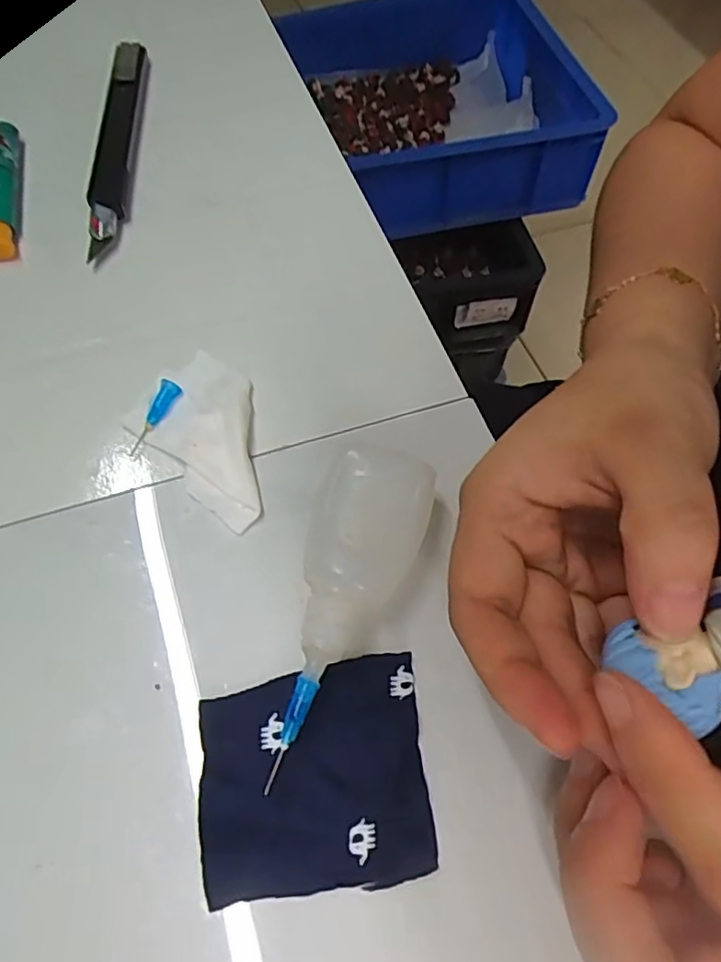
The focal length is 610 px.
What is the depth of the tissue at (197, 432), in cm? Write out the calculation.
Edges: (207, 353), (207, 509)
True size parallel to the image plane ≈ 5.5 cm
Size in pixels = 509 - 353 = 156 px
Distance from the camera = focal length · true size / size in pixels = 610 · 5.5 / 156 = 21.5 cm
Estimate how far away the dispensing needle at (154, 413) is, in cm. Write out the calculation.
Edges: (172, 380), (133, 456)
True size parallel to the image plane ≈ 3.0 cm
Size in pixels = √((172 - 133)² + (456 - 380)²) = 85 px
Distance from the camera = focal length · true size / size in pixels = 610 · 3.0 / 85 = 21.5 cm
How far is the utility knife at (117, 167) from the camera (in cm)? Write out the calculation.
Edges: (130, 42), (100, 258)
True size parallel to the image plane ≈ 10.1 cm
Size in pixels = √((130 - 100)² + (258 - 42)²) = 218 px
Distance from the camera = focal length · true size / size in pixels = 610 · 10.1 / 218 = 28.3 cm
